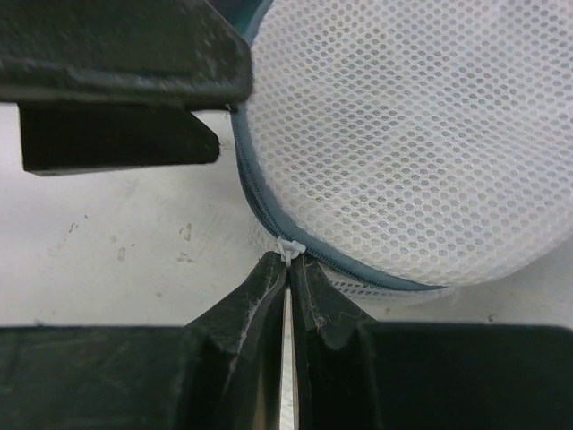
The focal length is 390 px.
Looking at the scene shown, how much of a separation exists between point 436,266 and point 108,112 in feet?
0.463

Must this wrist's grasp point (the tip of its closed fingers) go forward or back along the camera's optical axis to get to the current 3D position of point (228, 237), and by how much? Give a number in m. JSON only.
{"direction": "forward", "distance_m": 0.149}

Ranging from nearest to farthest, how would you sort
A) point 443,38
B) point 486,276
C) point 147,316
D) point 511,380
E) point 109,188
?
point 511,380 < point 486,276 < point 443,38 < point 147,316 < point 109,188

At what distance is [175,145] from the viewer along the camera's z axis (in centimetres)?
16.5

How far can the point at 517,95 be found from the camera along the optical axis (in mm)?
148

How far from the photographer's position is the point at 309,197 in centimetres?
14.3

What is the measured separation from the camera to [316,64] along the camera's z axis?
6.28 inches

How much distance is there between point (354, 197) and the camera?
0.142 meters

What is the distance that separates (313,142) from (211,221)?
17.5 cm

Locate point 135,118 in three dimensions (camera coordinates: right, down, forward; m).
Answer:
(-0.063, -0.040, 0.162)

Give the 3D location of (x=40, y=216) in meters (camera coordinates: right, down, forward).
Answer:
(-0.226, 0.001, 0.359)

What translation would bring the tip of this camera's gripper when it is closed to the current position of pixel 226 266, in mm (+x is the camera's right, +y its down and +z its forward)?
(-45, 20, 142)

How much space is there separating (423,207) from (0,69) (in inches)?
4.92

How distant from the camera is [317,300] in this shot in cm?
9.5

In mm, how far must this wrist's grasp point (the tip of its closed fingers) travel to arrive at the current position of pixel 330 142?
49

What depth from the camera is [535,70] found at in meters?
0.147

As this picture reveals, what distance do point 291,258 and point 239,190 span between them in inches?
7.14

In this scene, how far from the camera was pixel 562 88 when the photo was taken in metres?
0.143

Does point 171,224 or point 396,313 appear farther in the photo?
point 171,224

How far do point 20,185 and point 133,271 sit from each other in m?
0.169

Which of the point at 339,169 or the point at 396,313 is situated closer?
the point at 339,169

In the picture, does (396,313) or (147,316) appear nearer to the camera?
(396,313)

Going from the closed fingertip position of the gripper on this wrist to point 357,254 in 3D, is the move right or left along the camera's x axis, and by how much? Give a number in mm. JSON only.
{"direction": "right", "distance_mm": 25}

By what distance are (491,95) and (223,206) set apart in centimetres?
20.9

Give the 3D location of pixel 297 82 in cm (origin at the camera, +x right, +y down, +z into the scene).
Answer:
(0.5, -5.4, 15.8)

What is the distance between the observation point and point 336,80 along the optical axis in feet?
0.516

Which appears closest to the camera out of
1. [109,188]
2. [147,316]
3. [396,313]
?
[396,313]
